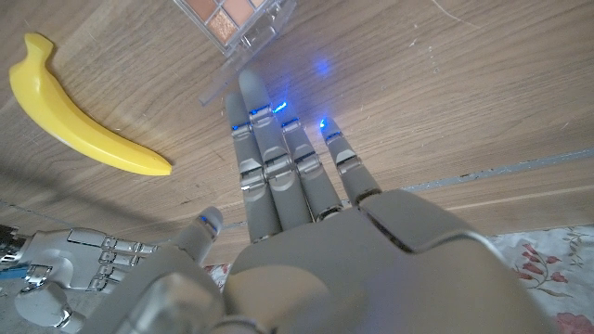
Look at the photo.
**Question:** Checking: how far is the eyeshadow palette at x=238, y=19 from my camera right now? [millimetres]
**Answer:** 159 millimeters

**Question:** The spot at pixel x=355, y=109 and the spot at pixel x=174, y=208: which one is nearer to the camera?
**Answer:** The spot at pixel x=355, y=109

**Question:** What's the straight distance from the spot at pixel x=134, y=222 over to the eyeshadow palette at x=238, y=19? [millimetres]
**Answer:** 530 millimeters

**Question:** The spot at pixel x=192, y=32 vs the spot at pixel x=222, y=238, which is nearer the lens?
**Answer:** The spot at pixel x=192, y=32

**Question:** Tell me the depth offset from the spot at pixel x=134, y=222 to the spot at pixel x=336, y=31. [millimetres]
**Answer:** -332 millimeters

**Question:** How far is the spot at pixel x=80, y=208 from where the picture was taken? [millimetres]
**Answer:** 452 millimeters

